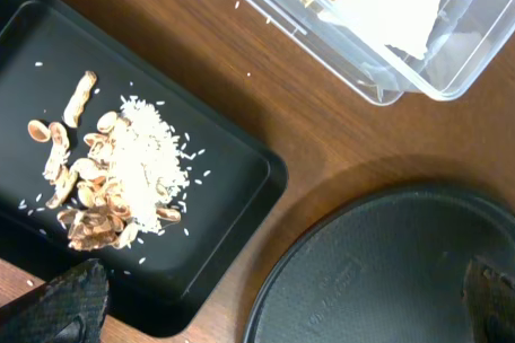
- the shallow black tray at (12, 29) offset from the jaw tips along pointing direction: 23.5 centimeters.
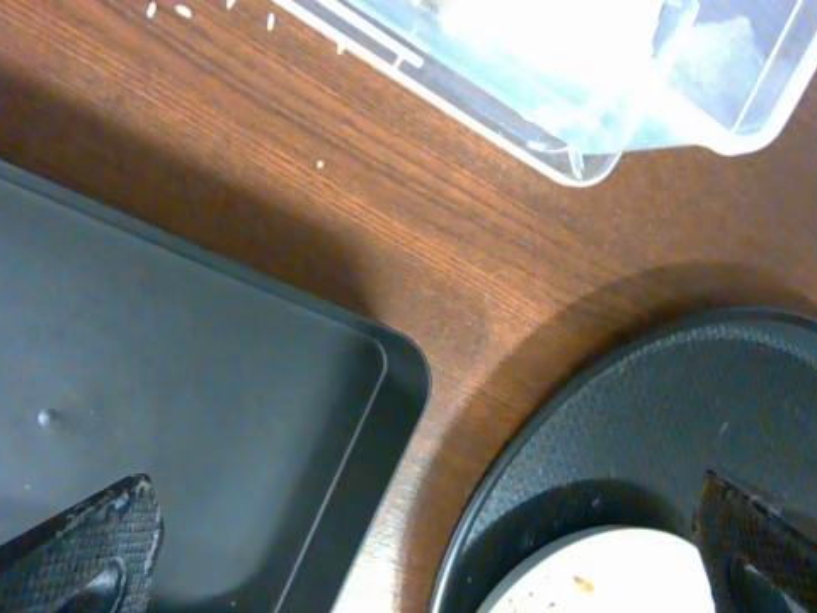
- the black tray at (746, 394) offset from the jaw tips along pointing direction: 20.9 centimeters.
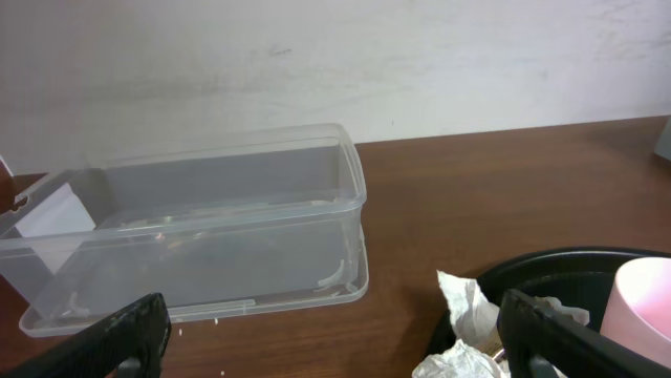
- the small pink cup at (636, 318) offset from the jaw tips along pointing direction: 6.2 centimeters.
